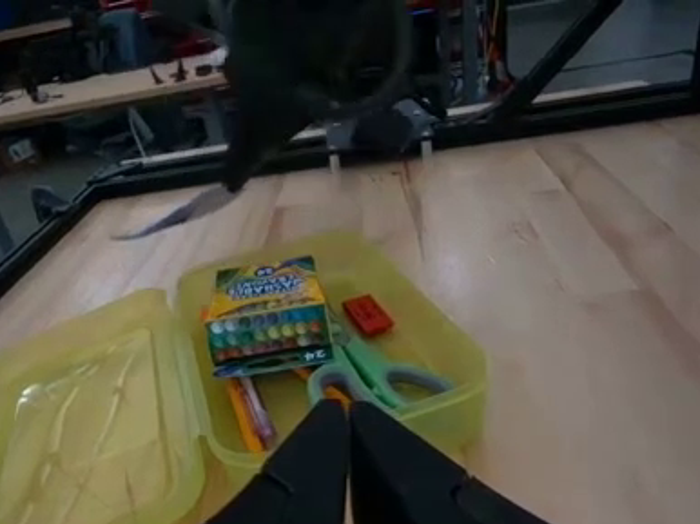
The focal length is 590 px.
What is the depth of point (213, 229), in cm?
60.6
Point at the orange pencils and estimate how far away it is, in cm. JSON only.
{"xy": [243, 416], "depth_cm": 31.5}
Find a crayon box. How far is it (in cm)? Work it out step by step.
Location: (263, 314)
Endpoints: (206, 328), (326, 308)
Size in pixels = √((326 − 206)² + (328 − 308)²) = 122 px
Physical size ≈ 7.3 cm
Distance = focal length × physical size ÷ size in pixels = 590 × 7.3 ÷ 122 = 35.3 cm
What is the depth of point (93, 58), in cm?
339.7
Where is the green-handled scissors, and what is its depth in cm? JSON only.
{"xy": [379, 383], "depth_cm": 31.7}
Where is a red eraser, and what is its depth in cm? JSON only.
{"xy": [369, 316], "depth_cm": 38.8}
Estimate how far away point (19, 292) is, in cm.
56.3
